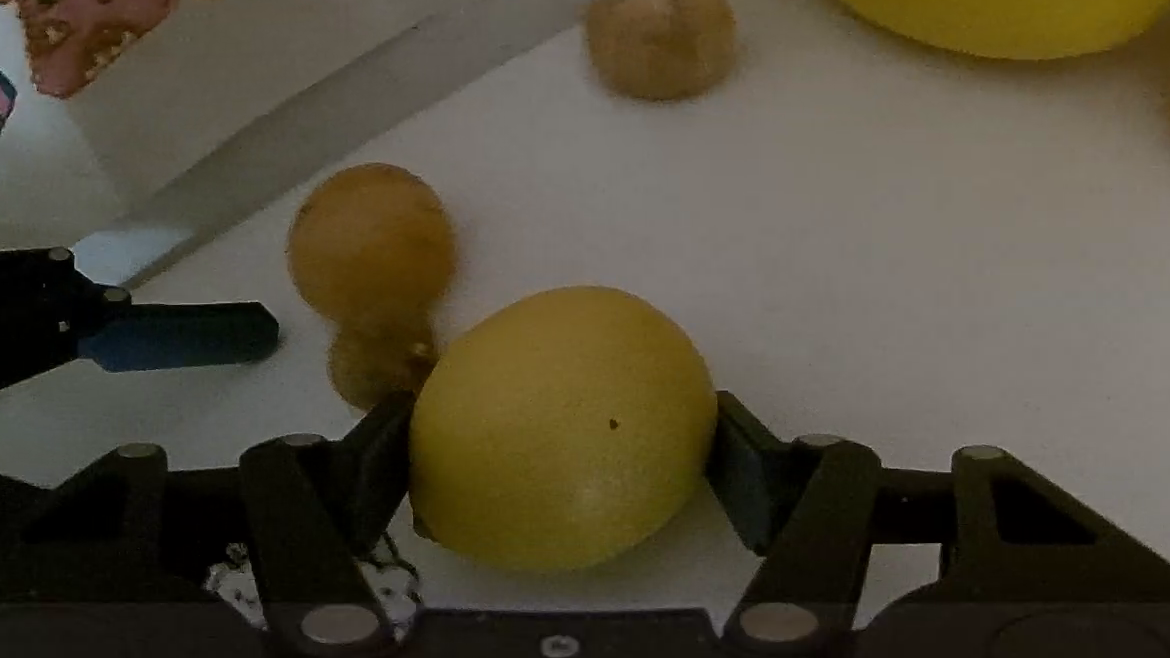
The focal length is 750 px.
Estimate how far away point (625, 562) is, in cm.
15.1
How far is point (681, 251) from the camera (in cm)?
20.4
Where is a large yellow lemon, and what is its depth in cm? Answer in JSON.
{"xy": [565, 421], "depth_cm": 11.4}
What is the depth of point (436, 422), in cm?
12.1
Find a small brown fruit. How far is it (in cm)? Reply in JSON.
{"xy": [660, 28], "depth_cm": 22.6}
